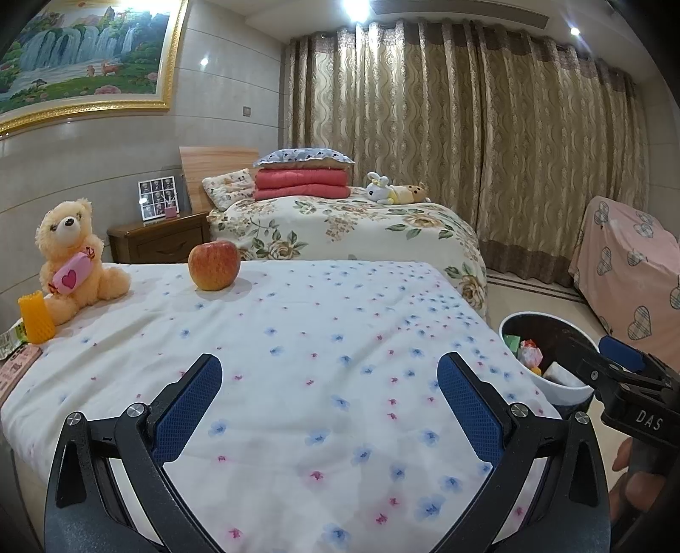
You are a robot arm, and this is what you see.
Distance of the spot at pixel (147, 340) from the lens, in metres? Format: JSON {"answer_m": 0.266}
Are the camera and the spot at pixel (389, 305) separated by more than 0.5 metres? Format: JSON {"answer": false}
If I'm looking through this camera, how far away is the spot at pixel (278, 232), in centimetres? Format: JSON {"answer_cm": 124.3}
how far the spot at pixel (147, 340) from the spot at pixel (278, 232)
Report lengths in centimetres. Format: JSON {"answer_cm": 102.3}
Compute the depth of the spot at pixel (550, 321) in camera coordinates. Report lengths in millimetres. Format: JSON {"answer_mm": 335}
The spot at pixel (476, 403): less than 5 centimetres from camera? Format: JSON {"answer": false}
